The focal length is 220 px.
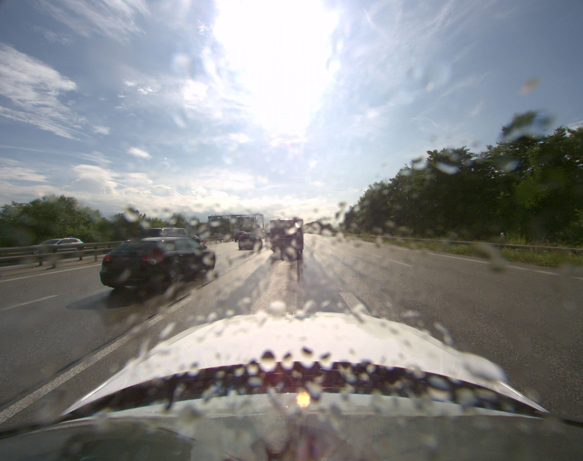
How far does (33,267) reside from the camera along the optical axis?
34.7ft

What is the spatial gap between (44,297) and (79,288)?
2.75 ft

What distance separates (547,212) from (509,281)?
34.0ft

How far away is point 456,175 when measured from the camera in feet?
61.2

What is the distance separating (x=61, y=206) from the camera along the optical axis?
32.8m

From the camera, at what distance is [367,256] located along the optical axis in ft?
42.9

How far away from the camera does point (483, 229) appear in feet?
50.1

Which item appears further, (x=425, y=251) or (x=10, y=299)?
(x=425, y=251)

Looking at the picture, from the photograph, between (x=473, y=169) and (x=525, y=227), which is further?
(x=473, y=169)

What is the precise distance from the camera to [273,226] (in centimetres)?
1390

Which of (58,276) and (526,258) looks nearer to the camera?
(58,276)

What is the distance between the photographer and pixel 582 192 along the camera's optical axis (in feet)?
40.0

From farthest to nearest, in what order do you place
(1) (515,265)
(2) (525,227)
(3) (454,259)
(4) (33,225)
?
1. (4) (33,225)
2. (2) (525,227)
3. (3) (454,259)
4. (1) (515,265)

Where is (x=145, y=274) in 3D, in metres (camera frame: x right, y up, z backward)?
(-3.61, -1.07, -5.24)

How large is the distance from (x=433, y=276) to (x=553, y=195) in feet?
39.1

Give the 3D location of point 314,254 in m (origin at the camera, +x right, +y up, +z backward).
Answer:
(1.28, -1.63, -14.60)

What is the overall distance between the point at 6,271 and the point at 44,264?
165cm

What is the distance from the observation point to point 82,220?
39283 millimetres

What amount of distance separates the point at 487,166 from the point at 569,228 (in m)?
9.15

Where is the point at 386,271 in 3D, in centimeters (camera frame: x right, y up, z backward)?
(339, -154, -810)

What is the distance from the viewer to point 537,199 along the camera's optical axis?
12681 mm

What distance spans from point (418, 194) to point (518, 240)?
11123 mm

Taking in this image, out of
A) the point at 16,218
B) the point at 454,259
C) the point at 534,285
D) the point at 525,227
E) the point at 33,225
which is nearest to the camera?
the point at 534,285
